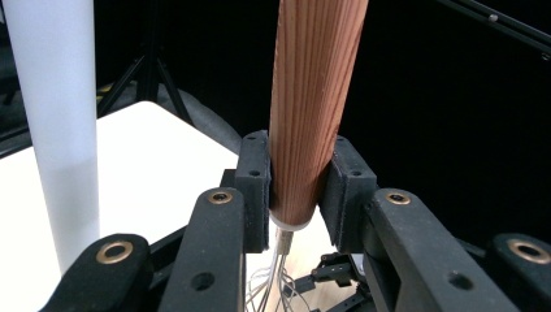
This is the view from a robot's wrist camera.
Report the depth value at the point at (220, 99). About 154.1cm.
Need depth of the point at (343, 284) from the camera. About 36.7cm.
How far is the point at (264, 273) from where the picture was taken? About 41.4cm.
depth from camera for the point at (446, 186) About 103.7cm.
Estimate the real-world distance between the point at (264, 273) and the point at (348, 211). About 36.6cm.
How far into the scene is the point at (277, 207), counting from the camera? About 10.2cm.
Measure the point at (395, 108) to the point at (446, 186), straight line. About 35.0cm.
